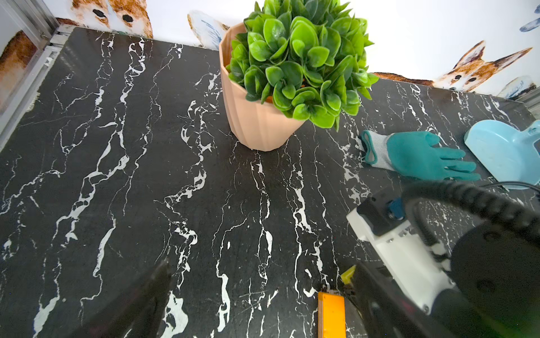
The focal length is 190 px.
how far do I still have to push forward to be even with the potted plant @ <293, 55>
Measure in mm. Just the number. 122
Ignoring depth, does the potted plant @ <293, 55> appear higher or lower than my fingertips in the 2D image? higher
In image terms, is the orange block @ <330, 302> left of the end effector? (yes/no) no
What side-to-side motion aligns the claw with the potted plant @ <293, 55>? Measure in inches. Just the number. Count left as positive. -1.0
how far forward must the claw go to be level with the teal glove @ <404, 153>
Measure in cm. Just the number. 24.6
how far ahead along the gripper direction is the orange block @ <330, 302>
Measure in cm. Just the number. 7.2
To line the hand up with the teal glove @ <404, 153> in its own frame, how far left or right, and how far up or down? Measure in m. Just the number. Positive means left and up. -0.249, -0.045
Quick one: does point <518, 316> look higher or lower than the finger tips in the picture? lower
